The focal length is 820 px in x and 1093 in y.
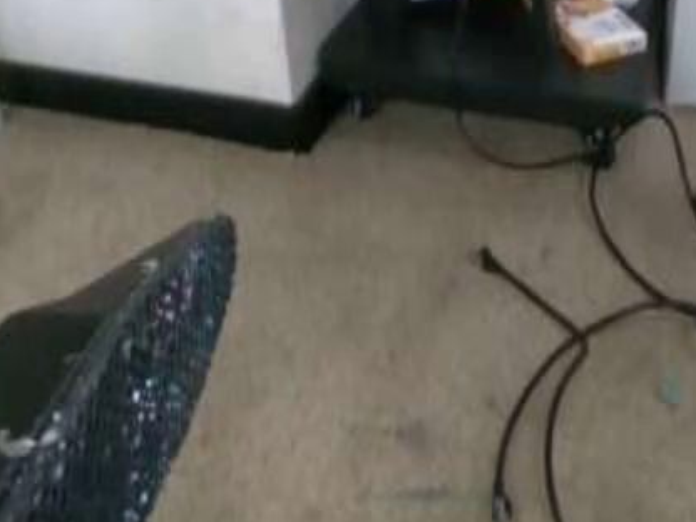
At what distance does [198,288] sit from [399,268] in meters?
0.75

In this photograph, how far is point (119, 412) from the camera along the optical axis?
0.283 ft

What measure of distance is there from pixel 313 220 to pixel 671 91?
1.586 feet

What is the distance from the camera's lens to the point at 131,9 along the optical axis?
40.76 inches

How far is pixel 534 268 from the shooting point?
0.83 m

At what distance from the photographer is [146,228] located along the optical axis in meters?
0.95

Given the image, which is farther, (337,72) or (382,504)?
(337,72)

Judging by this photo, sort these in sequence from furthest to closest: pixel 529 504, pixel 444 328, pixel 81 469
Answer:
pixel 444 328, pixel 529 504, pixel 81 469

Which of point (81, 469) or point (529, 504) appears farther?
point (529, 504)

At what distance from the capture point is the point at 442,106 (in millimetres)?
994

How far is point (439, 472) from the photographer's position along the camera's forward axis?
67.0 cm

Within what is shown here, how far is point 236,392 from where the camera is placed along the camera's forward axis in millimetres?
762

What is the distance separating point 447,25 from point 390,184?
0.672 feet

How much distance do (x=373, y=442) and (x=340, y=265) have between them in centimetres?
20.2

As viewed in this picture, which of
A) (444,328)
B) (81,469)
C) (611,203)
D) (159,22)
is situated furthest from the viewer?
(159,22)

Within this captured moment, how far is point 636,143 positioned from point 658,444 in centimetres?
39.0

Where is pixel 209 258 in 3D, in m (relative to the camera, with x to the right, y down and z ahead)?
(-0.017, 0.000, 0.107)

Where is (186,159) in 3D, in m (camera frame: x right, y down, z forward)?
(-0.188, -0.093, 1.036)

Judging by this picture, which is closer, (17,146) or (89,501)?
(89,501)

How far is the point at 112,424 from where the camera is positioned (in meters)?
0.09

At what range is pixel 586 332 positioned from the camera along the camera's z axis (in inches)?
29.16

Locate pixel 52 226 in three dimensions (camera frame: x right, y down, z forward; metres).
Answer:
(-0.318, -0.030, 0.970)
